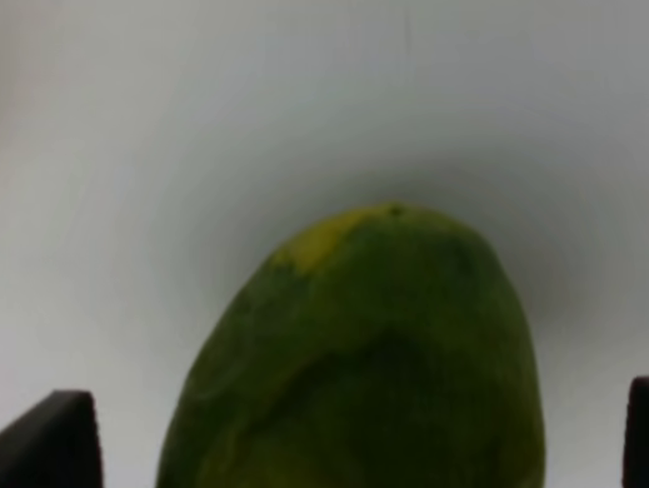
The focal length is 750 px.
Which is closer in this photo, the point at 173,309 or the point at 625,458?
the point at 625,458

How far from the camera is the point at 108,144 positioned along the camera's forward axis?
15.6 centimetres

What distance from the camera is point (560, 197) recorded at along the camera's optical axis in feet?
0.498

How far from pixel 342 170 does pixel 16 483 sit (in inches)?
3.33

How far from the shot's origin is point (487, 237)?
15.5 centimetres

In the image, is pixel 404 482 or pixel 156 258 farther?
pixel 156 258

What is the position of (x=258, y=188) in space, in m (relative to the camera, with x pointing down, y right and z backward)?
(-0.012, -0.014, -0.156)

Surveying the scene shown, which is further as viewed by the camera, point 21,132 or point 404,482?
point 21,132

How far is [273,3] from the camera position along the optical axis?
0.147 m

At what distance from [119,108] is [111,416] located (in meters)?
0.069

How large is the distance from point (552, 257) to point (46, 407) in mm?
100

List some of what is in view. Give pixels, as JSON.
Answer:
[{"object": "green fruit", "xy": [354, 363]}]

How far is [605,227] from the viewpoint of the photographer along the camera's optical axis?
15.3 centimetres

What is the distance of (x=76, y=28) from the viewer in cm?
15.1

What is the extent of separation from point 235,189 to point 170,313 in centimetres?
3.1

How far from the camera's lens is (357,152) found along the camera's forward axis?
15.3 centimetres

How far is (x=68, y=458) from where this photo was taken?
0.109 meters

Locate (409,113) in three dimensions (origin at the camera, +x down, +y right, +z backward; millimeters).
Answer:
(-26, 17, -150)
